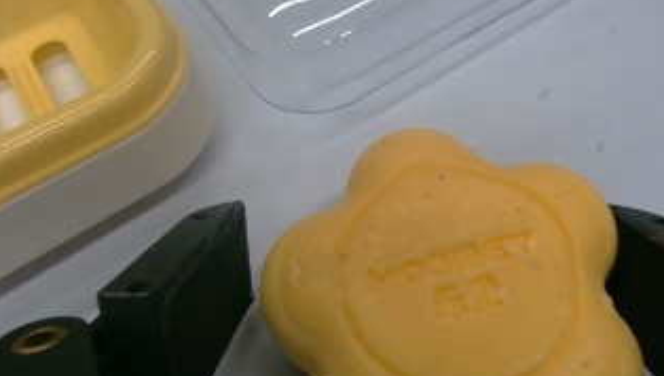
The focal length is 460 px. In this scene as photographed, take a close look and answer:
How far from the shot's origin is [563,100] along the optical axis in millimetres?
126

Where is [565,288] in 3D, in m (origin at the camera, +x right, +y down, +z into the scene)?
(0.036, 0.015, 0.066)

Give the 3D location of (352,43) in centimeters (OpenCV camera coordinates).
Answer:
(0.7, -4.5, 14.5)

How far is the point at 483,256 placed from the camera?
2.76 inches

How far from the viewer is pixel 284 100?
137 mm

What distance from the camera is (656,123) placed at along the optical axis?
11.8cm

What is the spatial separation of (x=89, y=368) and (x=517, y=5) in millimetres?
150

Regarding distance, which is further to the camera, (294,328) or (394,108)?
(394,108)

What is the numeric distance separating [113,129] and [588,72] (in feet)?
0.412

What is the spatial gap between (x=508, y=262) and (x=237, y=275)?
49 mm

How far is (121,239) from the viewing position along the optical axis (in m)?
0.120

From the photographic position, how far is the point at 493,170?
0.080 meters

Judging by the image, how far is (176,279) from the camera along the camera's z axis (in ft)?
0.227

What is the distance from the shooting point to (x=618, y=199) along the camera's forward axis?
0.109 metres

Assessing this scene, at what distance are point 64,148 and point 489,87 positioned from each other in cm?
10.6

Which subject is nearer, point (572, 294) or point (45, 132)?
point (572, 294)

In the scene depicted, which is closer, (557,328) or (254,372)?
(557,328)

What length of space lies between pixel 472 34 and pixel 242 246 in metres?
0.099

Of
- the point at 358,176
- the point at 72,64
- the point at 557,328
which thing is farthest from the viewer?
the point at 72,64

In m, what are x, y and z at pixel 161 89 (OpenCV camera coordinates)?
(-0.035, -0.020, 0.100)

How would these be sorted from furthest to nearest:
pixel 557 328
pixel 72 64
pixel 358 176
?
pixel 72 64
pixel 358 176
pixel 557 328

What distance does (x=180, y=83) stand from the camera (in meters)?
0.104
